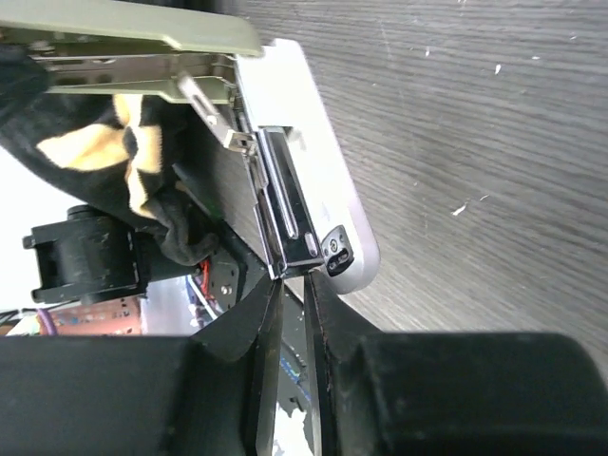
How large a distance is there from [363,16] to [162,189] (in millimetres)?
220

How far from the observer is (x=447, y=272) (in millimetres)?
171

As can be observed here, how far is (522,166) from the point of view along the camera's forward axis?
0.139 meters

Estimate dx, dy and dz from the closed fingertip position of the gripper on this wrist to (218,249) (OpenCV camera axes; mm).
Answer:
(-78, -1, 221)

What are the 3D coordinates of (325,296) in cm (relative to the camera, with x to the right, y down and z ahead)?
(0.8, 1.9, 11.0)

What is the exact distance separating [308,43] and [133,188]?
0.604 feet

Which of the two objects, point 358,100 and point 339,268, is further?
point 358,100

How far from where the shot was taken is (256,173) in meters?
0.132

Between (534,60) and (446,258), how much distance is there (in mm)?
85

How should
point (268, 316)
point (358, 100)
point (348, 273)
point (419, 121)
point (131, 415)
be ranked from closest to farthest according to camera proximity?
1. point (131, 415)
2. point (268, 316)
3. point (348, 273)
4. point (419, 121)
5. point (358, 100)

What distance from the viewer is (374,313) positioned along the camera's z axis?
21.4 centimetres

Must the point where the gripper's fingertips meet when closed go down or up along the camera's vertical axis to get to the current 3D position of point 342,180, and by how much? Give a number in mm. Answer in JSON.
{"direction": "up", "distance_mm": 36}

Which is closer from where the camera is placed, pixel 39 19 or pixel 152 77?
pixel 39 19

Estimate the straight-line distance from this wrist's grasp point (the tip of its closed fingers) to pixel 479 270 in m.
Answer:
0.080

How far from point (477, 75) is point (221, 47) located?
0.100 m

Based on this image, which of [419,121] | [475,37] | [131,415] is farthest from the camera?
[419,121]

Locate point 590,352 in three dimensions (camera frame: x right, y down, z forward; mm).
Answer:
(102, 42, 129)

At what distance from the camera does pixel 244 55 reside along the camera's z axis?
13.7cm

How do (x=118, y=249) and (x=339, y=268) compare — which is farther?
(x=118, y=249)

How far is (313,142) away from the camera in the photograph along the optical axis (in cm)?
13.2

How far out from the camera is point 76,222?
0.320 metres

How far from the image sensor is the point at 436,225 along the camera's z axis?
0.569ft

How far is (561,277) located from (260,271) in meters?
0.228

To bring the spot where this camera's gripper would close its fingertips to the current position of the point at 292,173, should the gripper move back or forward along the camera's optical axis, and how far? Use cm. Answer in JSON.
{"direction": "back", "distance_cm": 2.3}

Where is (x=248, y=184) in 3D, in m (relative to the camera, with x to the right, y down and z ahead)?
(-0.043, -0.041, 0.319)

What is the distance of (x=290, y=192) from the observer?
0.409ft

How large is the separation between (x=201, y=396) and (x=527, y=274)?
0.141m
